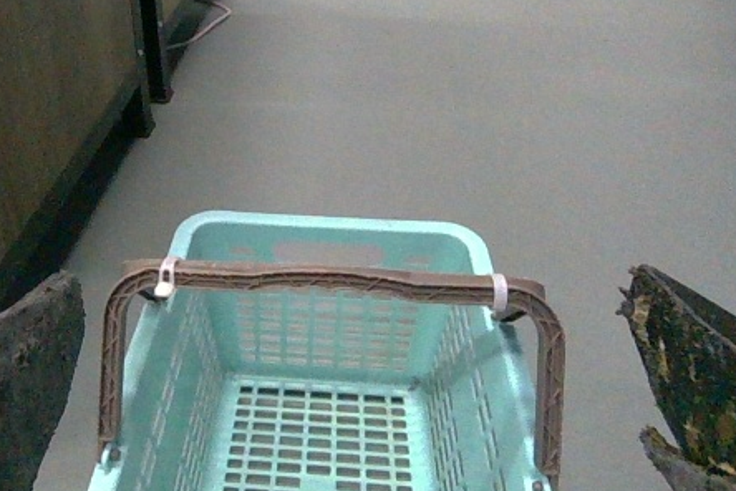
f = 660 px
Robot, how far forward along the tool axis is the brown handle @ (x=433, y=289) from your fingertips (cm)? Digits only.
21.6

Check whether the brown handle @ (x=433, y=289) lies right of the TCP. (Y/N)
Y

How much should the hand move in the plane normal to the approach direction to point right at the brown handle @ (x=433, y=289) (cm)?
right 8.0, down 19.4

